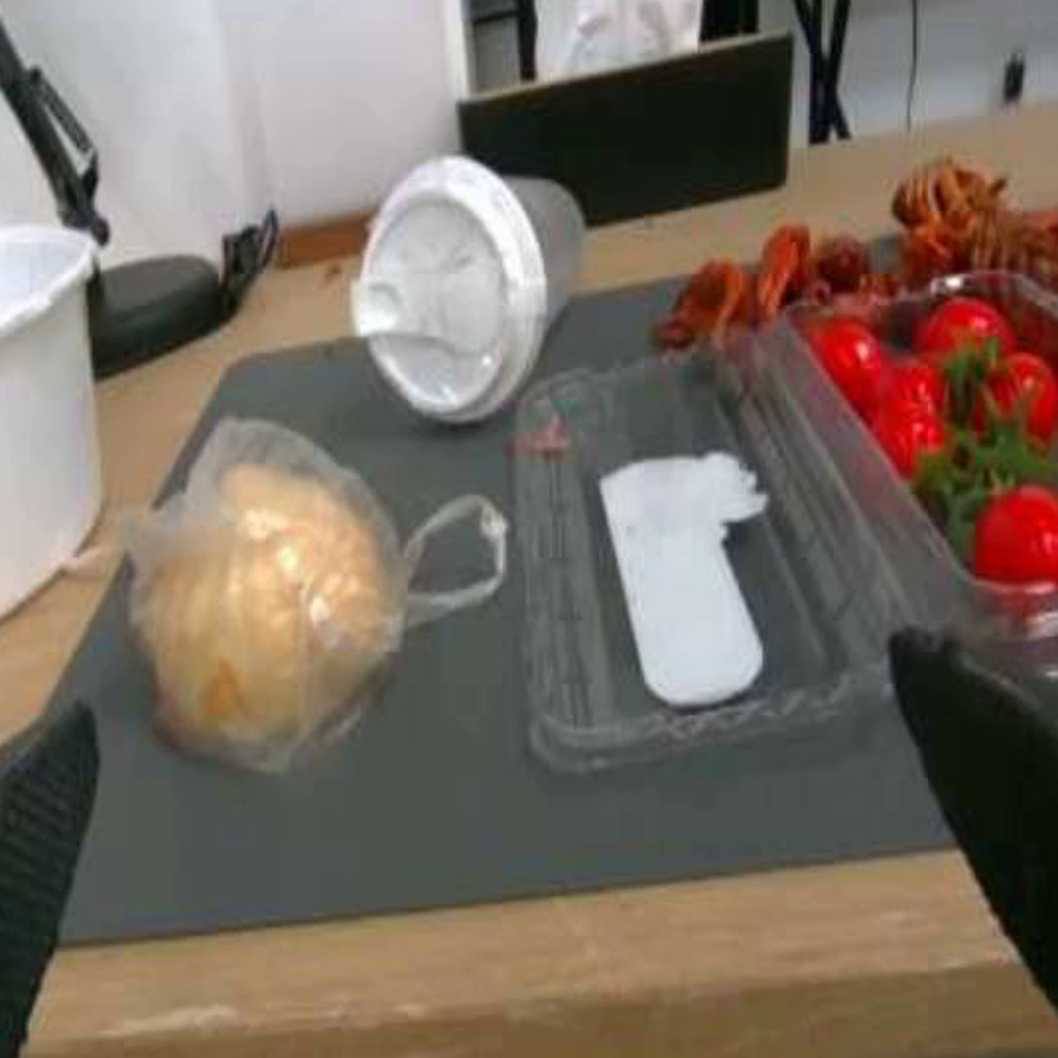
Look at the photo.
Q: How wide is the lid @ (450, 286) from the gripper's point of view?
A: It's about 8.7 centimeters across.
